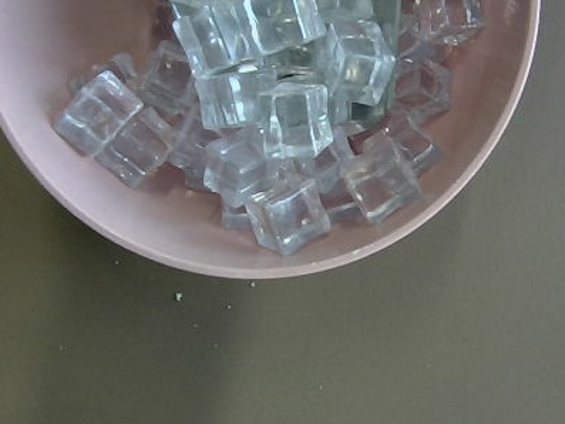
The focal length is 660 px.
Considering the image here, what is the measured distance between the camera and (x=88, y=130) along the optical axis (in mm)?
270

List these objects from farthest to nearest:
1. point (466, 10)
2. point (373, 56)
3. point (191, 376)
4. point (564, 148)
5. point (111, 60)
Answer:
point (191, 376)
point (564, 148)
point (111, 60)
point (466, 10)
point (373, 56)

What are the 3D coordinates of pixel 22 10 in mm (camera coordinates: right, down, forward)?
(-98, -77, 259)

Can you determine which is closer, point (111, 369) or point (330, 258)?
point (330, 258)

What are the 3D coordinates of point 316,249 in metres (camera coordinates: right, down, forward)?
(0.013, 0.014, 0.248)

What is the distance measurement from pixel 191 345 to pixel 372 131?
0.486 feet

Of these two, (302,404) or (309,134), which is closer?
(309,134)

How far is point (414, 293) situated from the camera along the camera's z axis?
0.326 metres

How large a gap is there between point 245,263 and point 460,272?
131 mm

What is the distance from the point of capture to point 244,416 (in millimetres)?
338

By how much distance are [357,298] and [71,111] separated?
15.9cm

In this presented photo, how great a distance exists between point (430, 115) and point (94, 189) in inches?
5.58

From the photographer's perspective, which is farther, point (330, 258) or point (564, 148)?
point (564, 148)

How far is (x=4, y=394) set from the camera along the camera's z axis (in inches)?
13.70

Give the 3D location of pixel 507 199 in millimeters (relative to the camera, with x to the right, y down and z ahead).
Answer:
(112, -6, 319)

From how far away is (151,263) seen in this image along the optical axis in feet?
1.111

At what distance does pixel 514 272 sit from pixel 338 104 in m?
0.139

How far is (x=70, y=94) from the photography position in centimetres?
28.2

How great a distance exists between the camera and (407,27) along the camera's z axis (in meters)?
0.267

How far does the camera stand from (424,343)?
1.074 ft

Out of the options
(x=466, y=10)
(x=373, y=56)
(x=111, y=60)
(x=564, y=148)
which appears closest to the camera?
(x=373, y=56)

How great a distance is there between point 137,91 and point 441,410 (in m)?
0.212

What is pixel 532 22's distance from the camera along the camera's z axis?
0.739ft
